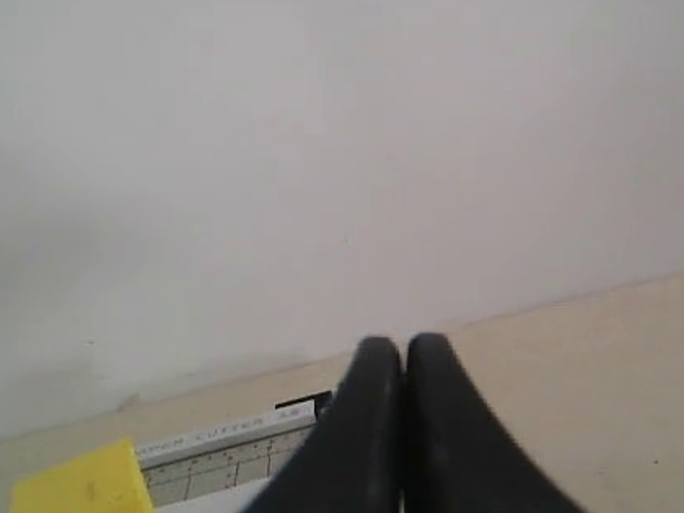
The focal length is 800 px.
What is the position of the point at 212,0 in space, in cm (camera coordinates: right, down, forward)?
(-9.3, -18.3, 57.1)

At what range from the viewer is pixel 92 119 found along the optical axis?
60.7 cm

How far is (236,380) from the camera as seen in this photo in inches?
27.71

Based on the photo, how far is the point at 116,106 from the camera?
1.980ft

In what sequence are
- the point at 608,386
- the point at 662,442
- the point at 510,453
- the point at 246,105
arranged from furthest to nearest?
the point at 246,105 > the point at 608,386 > the point at 662,442 > the point at 510,453

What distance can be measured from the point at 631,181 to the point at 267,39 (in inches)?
12.17

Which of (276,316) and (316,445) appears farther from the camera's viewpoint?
(276,316)

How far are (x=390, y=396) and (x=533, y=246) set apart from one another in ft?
1.90

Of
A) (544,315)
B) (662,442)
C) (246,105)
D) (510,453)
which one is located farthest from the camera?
(544,315)

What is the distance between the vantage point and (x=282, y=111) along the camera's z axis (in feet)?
1.99

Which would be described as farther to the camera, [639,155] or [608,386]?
[639,155]

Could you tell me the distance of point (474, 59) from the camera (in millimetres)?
590

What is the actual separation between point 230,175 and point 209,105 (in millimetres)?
57

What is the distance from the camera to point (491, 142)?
2.027 feet

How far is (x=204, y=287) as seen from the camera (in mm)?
666

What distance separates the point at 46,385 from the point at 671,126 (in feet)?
1.80

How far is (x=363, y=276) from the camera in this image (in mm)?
664

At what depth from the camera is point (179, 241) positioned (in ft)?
2.13

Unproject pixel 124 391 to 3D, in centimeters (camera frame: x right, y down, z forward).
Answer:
(-18.0, 11.1, 70.6)

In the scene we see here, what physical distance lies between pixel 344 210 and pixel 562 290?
199mm

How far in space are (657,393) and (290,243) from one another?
0.29 metres

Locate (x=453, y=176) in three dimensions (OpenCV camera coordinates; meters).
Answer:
(0.088, -0.063, 0.629)
